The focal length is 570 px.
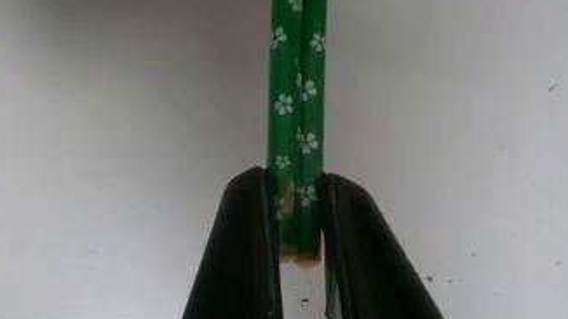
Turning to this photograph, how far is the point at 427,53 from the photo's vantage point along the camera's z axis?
202mm

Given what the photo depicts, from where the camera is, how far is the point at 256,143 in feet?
0.67

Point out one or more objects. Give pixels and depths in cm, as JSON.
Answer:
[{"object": "open drawer", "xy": [518, 156], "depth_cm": 21.6}]

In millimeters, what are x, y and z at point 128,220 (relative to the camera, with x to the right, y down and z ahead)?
(-57, 22, 205)

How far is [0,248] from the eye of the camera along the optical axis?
0.20 m

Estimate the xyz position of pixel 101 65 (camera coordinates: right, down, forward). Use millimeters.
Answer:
(-61, -31, 190)

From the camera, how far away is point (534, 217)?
0.735 feet

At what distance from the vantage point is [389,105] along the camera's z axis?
0.674ft

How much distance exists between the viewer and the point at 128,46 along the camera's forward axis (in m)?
0.19

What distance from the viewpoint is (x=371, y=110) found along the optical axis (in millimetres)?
205

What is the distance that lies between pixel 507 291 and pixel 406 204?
0.06 meters

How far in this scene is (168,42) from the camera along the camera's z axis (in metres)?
0.19

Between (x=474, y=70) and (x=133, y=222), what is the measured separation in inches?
5.23

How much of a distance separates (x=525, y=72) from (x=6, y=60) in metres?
0.18

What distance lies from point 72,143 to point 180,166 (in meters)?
0.04
